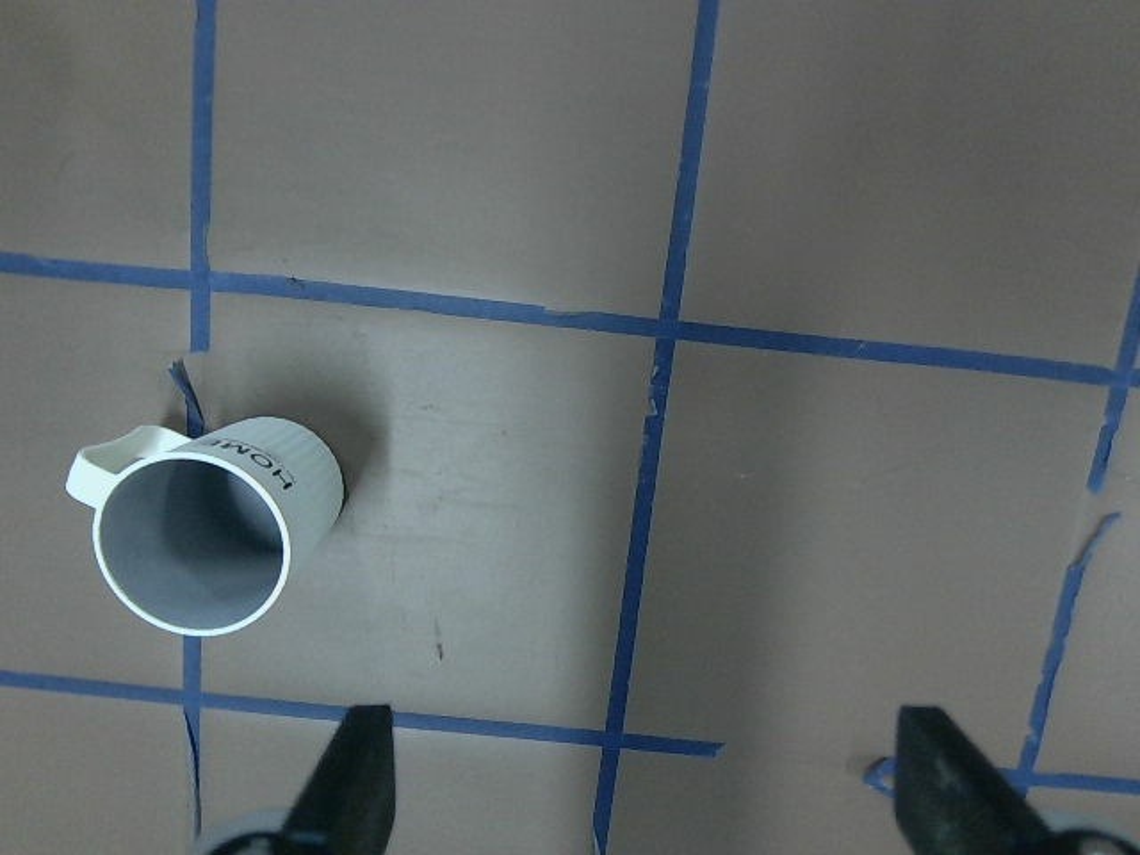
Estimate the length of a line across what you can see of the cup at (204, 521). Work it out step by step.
Actual span ~ 11.6 cm
Edges: (98, 562), (340, 470)
Span in the image = sqrt((340 - 98)**2 + (562 - 470)**2) = 259 px
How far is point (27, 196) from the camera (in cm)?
41.3
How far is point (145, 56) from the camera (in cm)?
40.1
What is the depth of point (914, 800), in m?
0.137
